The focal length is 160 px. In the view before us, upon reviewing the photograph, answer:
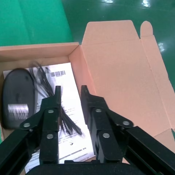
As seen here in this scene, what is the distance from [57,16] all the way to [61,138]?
0.270 metres

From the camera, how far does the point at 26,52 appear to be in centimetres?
26.4

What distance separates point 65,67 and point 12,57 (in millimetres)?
108

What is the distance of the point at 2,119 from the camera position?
9.09 inches

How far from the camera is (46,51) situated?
28.2cm

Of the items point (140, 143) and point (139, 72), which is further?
point (139, 72)

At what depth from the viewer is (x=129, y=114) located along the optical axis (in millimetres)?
329

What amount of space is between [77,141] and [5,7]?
0.306 metres

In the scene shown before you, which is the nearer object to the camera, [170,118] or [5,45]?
[5,45]

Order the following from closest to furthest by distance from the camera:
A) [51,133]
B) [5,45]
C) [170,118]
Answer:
1. [51,133]
2. [5,45]
3. [170,118]

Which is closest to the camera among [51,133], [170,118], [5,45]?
[51,133]

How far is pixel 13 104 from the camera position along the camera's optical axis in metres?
0.234

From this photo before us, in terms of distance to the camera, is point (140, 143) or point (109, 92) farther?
point (109, 92)

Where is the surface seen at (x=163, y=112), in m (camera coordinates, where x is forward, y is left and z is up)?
(0.375, -0.163, -0.056)

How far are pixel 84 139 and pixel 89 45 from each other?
7.45 inches

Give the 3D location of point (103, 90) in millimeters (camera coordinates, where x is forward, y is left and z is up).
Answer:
(315, -30, -7)

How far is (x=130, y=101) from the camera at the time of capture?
1.109ft

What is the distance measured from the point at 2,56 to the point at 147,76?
0.305 metres

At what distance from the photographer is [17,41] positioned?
294mm

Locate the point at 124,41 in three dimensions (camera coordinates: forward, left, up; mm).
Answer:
(374, -80, 104)

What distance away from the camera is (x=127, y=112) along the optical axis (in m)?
0.328

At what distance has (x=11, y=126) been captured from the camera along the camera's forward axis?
0.754 feet

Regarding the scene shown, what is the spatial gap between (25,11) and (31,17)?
0.019 meters
